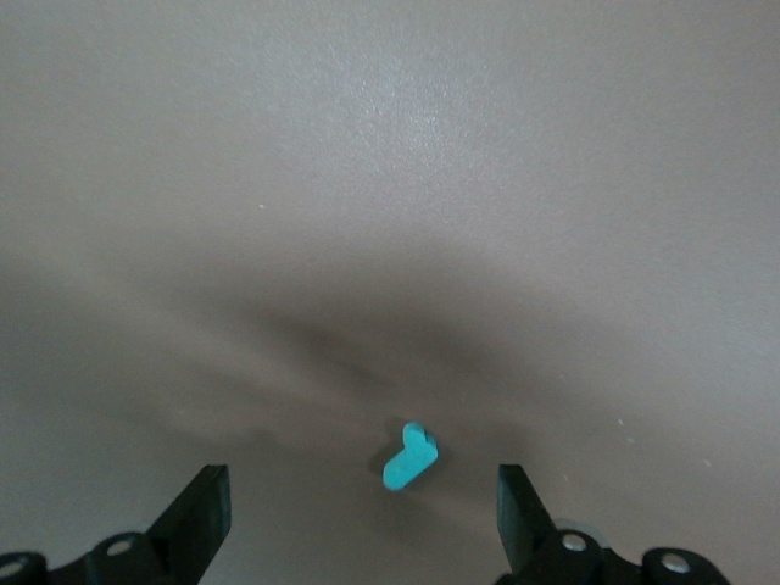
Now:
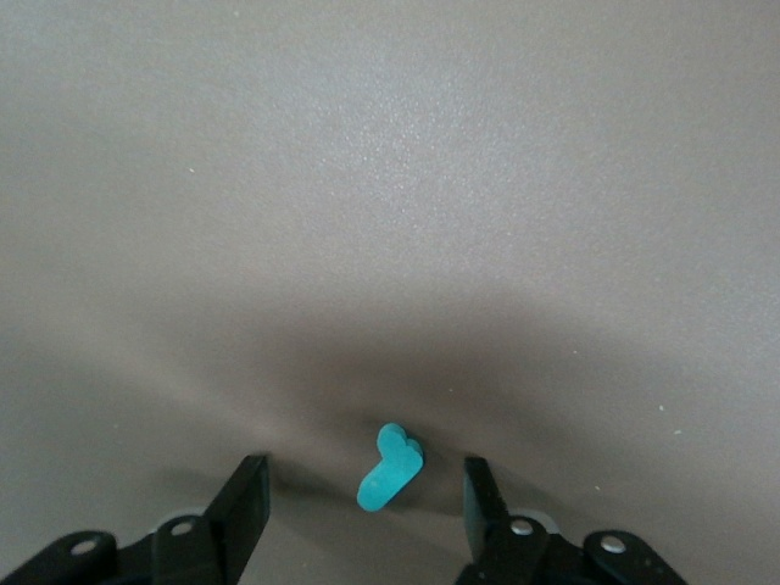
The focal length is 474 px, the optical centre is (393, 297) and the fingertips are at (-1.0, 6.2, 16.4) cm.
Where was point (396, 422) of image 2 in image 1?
[415, 420]
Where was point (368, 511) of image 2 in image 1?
[391, 489]
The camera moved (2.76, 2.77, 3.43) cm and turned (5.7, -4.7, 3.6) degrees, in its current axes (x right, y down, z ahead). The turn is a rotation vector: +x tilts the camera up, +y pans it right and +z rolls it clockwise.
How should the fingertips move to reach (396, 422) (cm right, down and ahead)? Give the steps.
In image 1: (415, 420)
Lens distortion: small
Corrected for the turn = (415, 420) rotated by (-5.7, 4.7, -3.6) degrees = (465, 470)
Disparity in x = 465 - 396 = 69 px
Pixels from centre = 465 - 393 = 72 px
Depth = (focal length · move right - pixels from centre · move ahead) / disparity = (474 · 2.76 - 72 · 3.43) / 69 = (1308.24 - 246.96) / 69 = 1061.28 / 69 = 15.4 cm
Right of the camera = (x - centre x) · depth / focal length = (396 - 393) · 15.4 / 474 = 0.1 cm
Down from the camera = (y - centre y) · depth / focal length = (422 - 297) · 15.4 / 474 = 4.1 cm
From the fingertips = (right, down, depth) - fingertips = (0.1, 4.1, 15.4) - (-1.0, 6.2, 16.4) = (1.1, -2.1, -1.0) cm
If I closed now, would that point be between the fingertips? no
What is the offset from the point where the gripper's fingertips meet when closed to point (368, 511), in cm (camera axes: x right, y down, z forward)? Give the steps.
In image 1: (391, 489)
Lens distortion: small
Corrected for the turn = (391, 489) rotated by (-5.7, 4.7, -3.6) degrees = (445, 546)
Disparity in x = 445 - 368 = 77 px
Pixels from centre = 445 - 393 = 52 px
Depth = (focal length · move right - pixels from centre · move ahead) / disparity = (474 · 2.76 - 52 · 3.43) / 77 = (1308.24 - 178.36) / 77 = 1129.88 / 77 = 14.7 cm
Right of the camera = (x - centre x) · depth / focal length = (368 - 393) · 14.7 / 474 = -0.8 cm
Down from the camera = (y - centre y) · depth / focal length = (511 - 297) · 14.7 / 474 = 6.6 cm
From the fingertips = (right, down, depth) - fingertips = (-0.8, 6.6, 14.7) - (-1.0, 6.2, 16.4) = (0.2, 0.4, -1.7) cm
If I closed now, would that point be between the fingertips? yes
